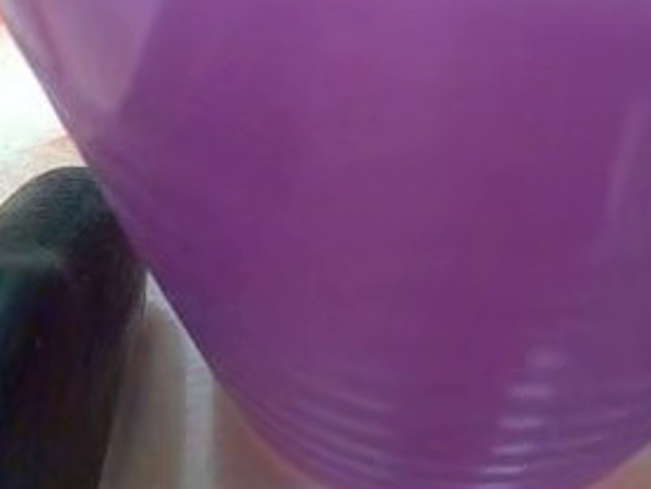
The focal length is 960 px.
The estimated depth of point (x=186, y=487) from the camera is 97 mm.
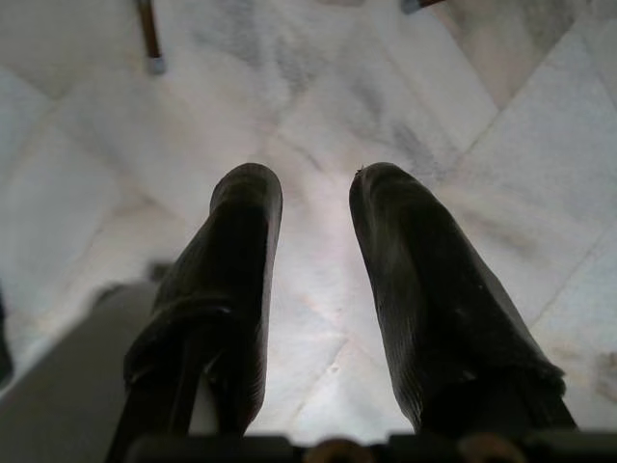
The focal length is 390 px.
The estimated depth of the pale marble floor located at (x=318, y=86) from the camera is 673 mm.
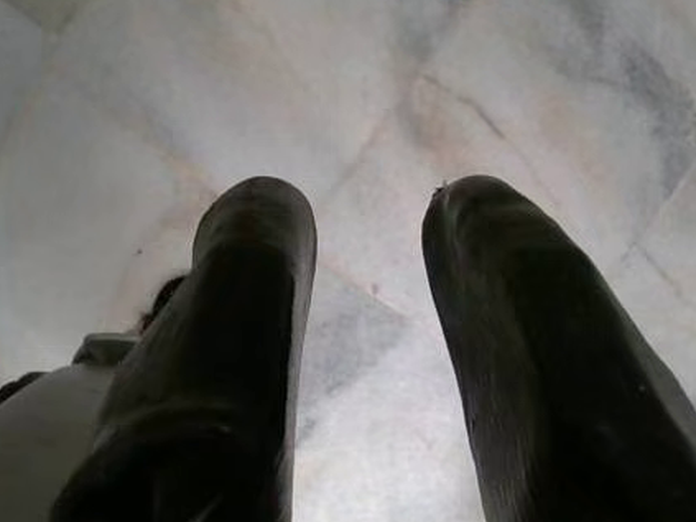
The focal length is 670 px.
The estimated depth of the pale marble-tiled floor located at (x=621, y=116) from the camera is 690 mm.
